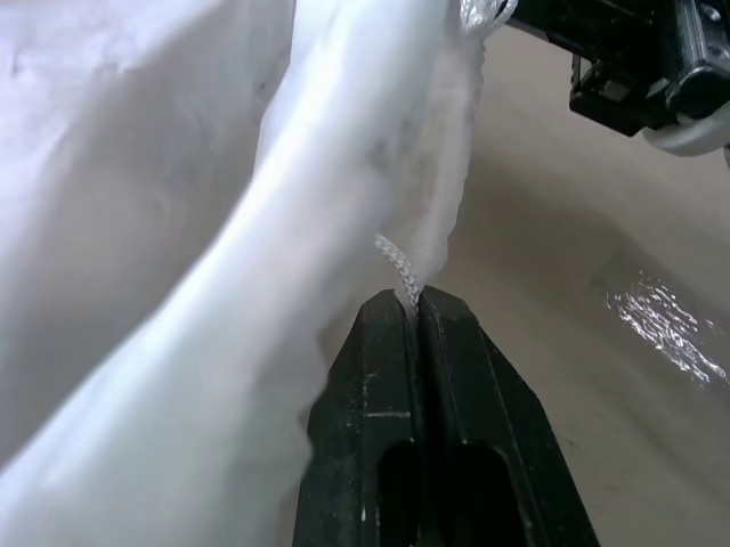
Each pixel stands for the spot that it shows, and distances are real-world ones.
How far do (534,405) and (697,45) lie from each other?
0.097m

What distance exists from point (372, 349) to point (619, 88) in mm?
113

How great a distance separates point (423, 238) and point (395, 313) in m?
0.024

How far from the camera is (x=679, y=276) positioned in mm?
187

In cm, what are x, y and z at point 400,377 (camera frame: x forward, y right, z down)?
(6.5, 0.5, 1.5)

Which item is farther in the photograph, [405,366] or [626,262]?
[626,262]

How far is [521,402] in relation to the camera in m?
0.063

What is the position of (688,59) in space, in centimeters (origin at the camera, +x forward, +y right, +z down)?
(10.2, 7.5, -5.0)

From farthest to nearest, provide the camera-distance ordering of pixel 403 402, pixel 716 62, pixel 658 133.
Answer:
1. pixel 658 133
2. pixel 716 62
3. pixel 403 402

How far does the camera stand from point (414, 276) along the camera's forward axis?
8.9 centimetres

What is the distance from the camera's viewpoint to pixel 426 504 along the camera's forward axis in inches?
2.38

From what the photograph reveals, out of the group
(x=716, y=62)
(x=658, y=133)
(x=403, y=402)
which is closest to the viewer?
(x=403, y=402)

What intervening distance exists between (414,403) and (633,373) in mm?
111

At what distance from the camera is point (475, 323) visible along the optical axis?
2.94 inches

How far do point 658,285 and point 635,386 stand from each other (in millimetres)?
60

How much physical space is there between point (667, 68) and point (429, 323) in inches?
3.72

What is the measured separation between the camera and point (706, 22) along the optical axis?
10.5cm

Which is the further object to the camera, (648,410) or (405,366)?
(648,410)

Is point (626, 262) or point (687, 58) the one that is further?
point (626, 262)

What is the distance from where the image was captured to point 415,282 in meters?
0.087

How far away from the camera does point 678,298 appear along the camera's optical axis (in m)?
0.176

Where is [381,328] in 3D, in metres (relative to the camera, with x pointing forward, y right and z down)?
(0.073, 0.003, 0.009)

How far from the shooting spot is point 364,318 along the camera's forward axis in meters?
0.075
